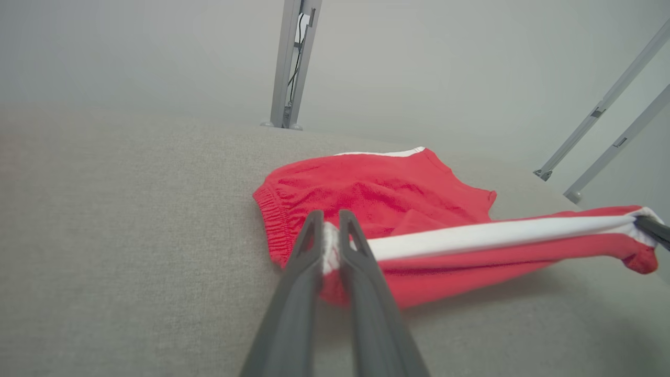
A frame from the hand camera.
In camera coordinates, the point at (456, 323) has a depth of 207 millimetres.
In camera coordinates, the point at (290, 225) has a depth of 208 millimetres.
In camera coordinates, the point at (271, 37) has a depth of 535 millimetres.
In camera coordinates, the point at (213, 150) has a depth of 291 millimetres.
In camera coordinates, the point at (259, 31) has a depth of 522 millimetres.
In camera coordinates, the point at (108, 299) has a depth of 147 millimetres.
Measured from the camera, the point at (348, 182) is 265 millimetres away.
